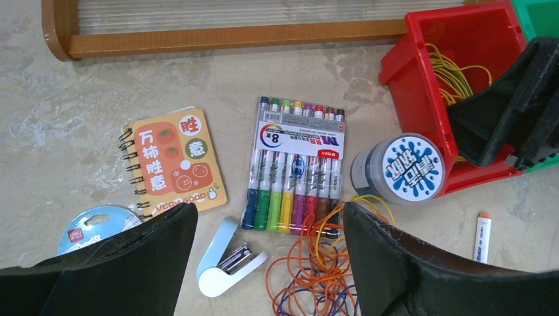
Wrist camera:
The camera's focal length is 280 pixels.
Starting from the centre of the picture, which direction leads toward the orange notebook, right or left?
Left.
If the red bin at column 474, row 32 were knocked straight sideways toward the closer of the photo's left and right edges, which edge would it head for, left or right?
Right.
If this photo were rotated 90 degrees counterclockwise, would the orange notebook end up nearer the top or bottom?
Bottom.
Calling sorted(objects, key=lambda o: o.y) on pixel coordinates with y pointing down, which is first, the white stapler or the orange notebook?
The orange notebook.
